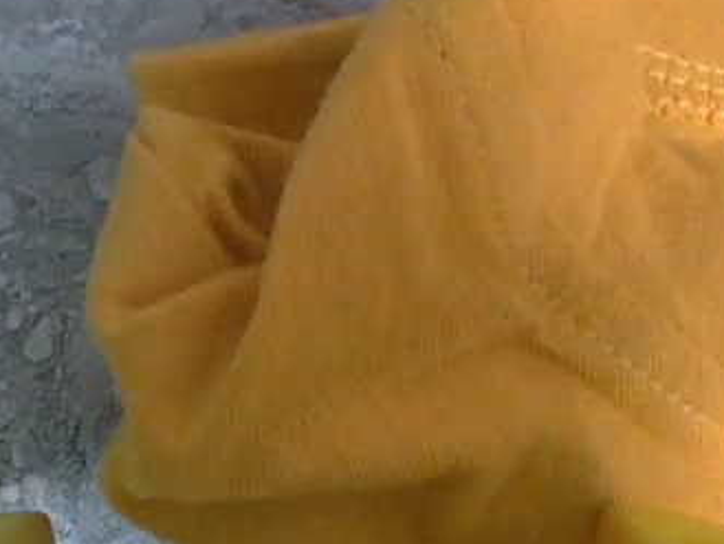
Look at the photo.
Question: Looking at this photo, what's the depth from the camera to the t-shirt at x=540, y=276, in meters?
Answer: Around 0.085 m.

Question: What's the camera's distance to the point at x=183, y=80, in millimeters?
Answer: Approximately 90 mm.

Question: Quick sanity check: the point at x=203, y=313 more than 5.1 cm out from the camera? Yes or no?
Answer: Yes

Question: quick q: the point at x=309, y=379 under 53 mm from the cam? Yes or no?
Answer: No

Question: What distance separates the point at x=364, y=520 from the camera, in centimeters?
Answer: Somewhere near 8.4 cm.

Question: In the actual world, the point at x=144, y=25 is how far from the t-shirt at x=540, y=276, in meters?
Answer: Around 0.056 m, point to point.

